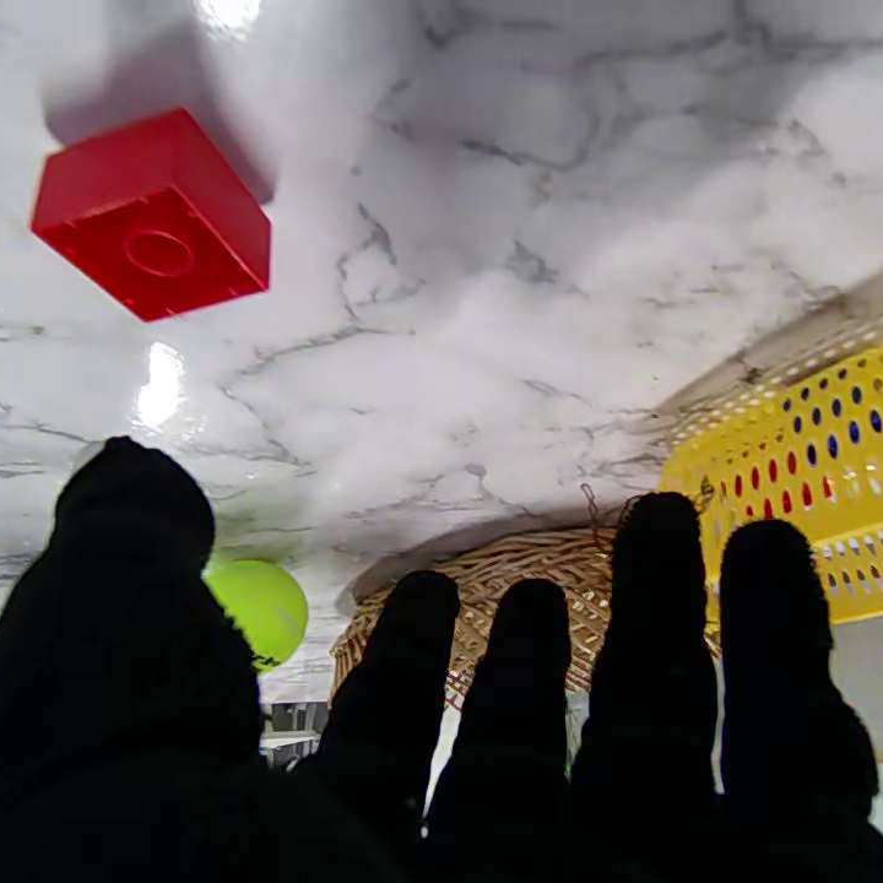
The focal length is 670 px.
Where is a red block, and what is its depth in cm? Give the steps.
Pixel: (147, 212)
Edges: (60, 252), (248, 190)
Size in the image = sqrt((248 - 60)**2 + (252 - 190)**2) = 198 px
Real size ~ 3.9 cm
Depth = focal length * real size / size in the image = 670 * 3.9 / 198 = 13.2 cm
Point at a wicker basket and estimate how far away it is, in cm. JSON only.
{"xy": [562, 556], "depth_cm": 36.3}
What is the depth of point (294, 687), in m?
0.865
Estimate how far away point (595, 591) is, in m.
0.346
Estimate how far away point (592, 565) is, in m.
0.353
